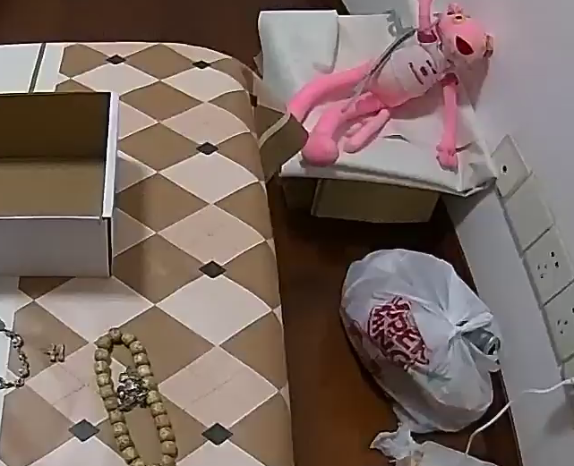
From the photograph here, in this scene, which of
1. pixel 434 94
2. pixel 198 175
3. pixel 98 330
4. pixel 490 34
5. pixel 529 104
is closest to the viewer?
pixel 98 330

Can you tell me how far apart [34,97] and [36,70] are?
0.463 ft

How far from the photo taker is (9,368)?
315 mm

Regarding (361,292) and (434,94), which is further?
(434,94)

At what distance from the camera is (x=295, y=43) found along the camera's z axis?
1.02 meters

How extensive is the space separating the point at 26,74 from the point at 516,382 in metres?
0.80

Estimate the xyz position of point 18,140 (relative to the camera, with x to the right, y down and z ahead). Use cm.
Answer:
(-20.8, -8.1, 40.1)

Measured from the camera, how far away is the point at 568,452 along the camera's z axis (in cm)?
68.4

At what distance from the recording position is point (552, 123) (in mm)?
747

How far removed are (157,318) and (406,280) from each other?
22.11 inches

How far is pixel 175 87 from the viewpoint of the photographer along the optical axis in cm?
50.7

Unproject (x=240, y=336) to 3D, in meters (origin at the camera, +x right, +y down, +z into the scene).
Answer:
(-0.031, 0.071, 0.371)

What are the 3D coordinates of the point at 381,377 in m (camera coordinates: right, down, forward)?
(0.148, 0.211, 0.810)

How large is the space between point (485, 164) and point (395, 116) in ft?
0.62

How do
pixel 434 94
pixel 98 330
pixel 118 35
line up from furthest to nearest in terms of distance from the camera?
pixel 118 35 > pixel 434 94 > pixel 98 330

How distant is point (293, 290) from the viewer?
3.046ft

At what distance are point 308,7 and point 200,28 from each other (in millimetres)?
366

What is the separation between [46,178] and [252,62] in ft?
3.23

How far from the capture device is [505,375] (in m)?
0.84

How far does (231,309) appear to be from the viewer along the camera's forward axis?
38.1 cm

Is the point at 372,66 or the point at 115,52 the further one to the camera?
the point at 372,66

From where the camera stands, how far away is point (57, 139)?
40.8 cm

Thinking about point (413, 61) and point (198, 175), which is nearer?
point (198, 175)
